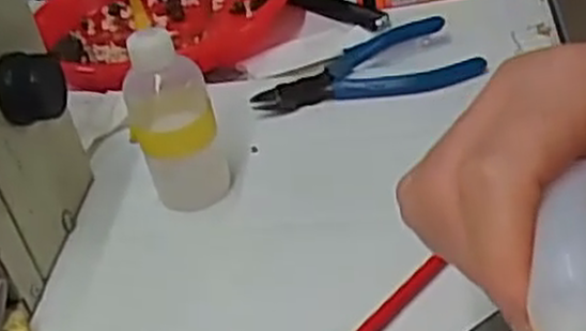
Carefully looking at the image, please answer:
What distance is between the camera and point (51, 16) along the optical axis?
2.053ft

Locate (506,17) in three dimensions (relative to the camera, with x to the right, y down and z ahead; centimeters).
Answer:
(13.3, -9.2, 53.1)

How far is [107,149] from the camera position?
0.47 m

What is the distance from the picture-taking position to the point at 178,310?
0.37 metres

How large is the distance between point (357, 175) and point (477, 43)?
0.15 meters

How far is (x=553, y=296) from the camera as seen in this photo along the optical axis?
0.617ft

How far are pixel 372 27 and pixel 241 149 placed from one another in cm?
14.6

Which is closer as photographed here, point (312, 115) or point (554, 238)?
point (554, 238)

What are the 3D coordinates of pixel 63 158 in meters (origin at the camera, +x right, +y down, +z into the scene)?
(-0.112, -0.004, 0.420)

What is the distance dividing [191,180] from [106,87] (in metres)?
0.12

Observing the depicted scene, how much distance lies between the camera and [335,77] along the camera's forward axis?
1.585 ft

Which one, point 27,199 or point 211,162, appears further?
point 211,162

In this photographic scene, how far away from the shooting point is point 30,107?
1.217 ft

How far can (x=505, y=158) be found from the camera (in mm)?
209

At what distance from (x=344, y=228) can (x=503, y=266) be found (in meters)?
0.19

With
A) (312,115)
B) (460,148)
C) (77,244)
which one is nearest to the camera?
(460,148)

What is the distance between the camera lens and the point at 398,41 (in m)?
0.51

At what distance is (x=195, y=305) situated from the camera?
0.37 metres

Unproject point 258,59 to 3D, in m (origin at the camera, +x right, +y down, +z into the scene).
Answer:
(-0.021, -0.065, 0.528)

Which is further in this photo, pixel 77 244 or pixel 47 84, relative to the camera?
pixel 77 244

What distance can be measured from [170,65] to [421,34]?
0.623 feet

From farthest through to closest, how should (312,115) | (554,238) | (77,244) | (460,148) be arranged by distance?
(312,115) > (77,244) > (460,148) > (554,238)

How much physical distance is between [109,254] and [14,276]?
0.05 metres
